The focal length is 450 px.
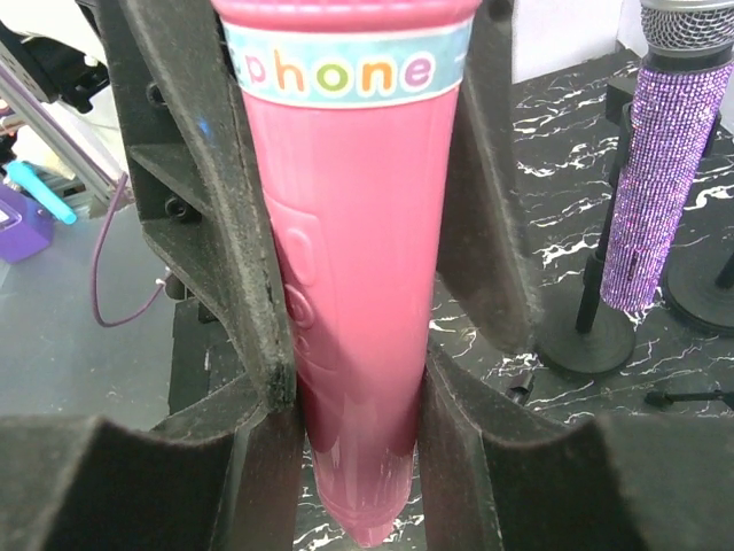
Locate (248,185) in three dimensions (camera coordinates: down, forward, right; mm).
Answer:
(-17, 82, -22)

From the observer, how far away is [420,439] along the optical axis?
11.7 centimetres

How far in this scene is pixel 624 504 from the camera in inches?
1.25

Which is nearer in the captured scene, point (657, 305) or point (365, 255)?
point (365, 255)

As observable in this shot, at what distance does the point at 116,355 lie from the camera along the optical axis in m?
0.668

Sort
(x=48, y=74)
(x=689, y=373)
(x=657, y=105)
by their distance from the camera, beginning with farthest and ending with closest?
(x=689, y=373) > (x=48, y=74) > (x=657, y=105)

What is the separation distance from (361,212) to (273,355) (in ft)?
0.116

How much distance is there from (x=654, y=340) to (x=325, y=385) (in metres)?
0.516

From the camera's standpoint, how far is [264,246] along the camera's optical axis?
0.084 meters

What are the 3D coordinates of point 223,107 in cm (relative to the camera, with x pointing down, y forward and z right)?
(-3.1, 8.0, -2.6)

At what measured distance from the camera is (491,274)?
0.091 metres

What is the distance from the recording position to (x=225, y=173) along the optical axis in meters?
0.082

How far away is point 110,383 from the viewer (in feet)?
2.097

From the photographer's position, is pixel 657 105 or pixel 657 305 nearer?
pixel 657 105

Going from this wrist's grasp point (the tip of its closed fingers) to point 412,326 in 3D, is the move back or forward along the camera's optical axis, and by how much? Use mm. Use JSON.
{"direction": "back", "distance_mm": 61}

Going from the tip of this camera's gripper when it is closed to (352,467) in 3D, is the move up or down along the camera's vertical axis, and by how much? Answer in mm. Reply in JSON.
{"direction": "down", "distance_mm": 27}

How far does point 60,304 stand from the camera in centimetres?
76.9

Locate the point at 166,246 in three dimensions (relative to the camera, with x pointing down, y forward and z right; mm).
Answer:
(-11, 147, -66)

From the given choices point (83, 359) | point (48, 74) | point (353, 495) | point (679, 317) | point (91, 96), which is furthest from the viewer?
point (83, 359)

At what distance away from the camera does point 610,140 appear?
687 millimetres

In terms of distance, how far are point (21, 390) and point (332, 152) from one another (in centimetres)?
81.9

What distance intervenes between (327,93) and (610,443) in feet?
0.174

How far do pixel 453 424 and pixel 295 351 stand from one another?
0.037 m

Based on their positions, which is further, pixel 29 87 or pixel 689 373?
pixel 689 373

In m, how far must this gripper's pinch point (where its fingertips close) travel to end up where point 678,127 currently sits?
0.221

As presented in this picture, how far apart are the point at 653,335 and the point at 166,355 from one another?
0.627 metres

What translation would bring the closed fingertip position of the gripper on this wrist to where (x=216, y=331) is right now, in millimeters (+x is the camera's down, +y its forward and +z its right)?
(54, 501, -218)
